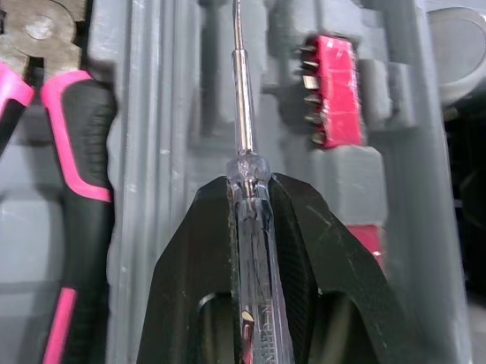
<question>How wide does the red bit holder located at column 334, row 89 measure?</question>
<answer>2.0 cm</answer>
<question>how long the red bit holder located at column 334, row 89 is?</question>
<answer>4.6 cm</answer>
